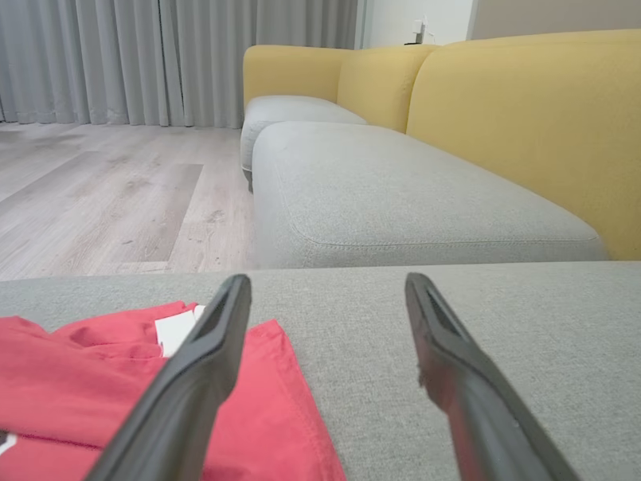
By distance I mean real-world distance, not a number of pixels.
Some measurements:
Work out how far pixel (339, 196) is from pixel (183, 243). 79 cm
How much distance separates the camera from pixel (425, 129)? 144 cm
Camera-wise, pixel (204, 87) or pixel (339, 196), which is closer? pixel (339, 196)
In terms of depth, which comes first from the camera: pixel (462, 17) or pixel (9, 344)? pixel (9, 344)
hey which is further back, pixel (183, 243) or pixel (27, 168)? pixel (27, 168)
